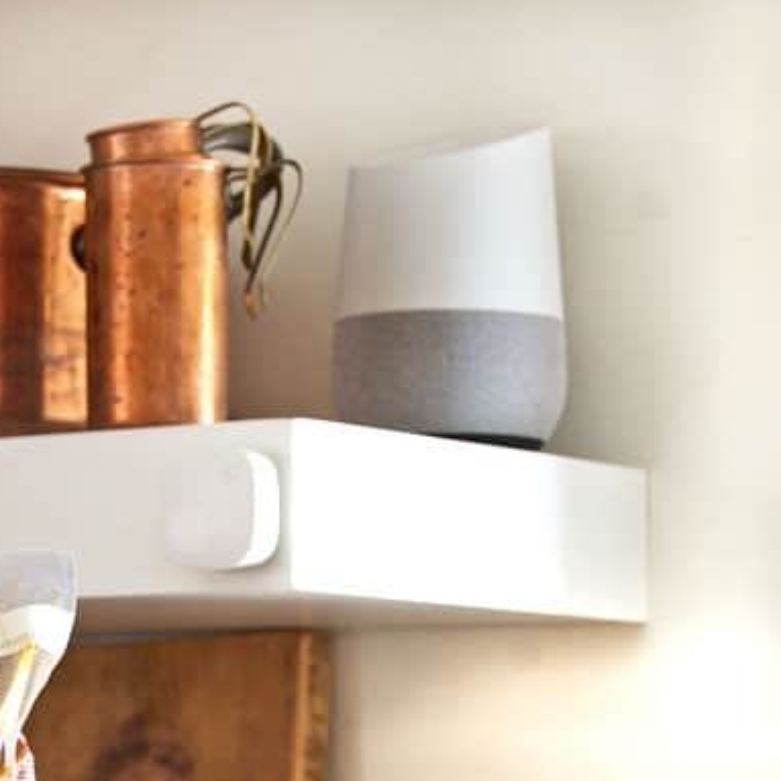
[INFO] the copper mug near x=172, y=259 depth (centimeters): 208.3
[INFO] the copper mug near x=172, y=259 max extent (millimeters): 138
